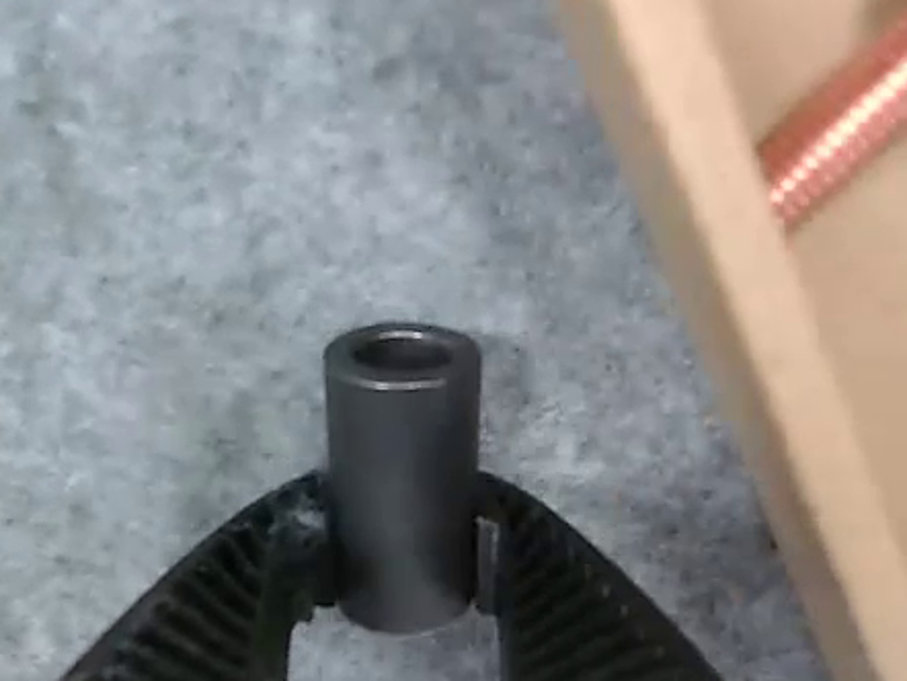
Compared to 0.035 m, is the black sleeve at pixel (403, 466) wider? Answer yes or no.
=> no
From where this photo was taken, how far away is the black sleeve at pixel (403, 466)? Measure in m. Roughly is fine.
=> 0.10
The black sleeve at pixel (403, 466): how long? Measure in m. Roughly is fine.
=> 0.04
